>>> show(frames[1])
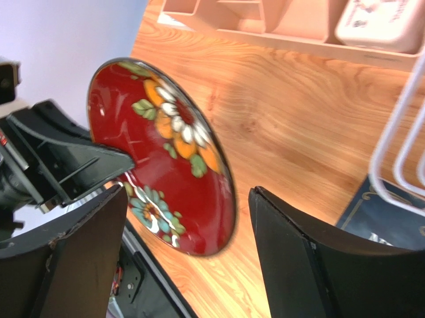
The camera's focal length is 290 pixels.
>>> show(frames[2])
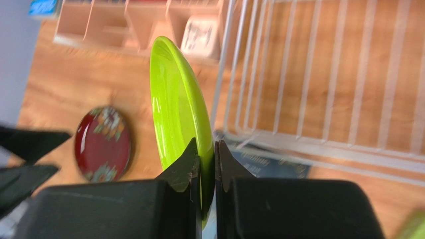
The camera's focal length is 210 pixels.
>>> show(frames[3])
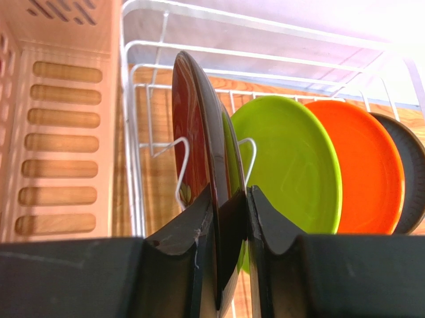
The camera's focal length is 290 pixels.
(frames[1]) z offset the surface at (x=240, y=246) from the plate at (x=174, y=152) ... 18 cm
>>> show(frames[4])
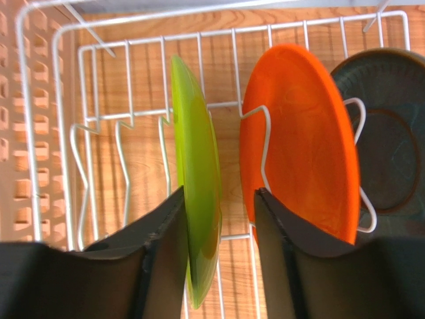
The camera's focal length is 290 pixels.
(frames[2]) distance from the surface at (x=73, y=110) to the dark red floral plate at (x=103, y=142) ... 13 cm
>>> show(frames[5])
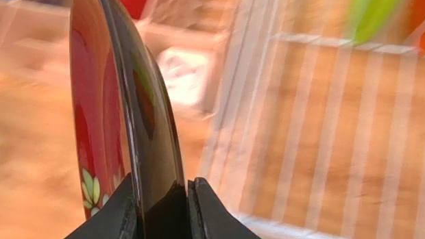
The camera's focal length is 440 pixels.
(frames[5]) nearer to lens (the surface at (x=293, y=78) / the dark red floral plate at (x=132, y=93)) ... the dark red floral plate at (x=132, y=93)
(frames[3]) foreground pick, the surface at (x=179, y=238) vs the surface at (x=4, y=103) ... the surface at (x=179, y=238)
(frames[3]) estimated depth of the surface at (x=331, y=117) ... 24 cm
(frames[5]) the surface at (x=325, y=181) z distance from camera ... 44 cm
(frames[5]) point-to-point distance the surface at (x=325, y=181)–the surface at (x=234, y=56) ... 15 cm
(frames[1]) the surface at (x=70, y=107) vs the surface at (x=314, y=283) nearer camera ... the surface at (x=314, y=283)
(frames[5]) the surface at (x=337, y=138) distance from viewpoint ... 45 cm
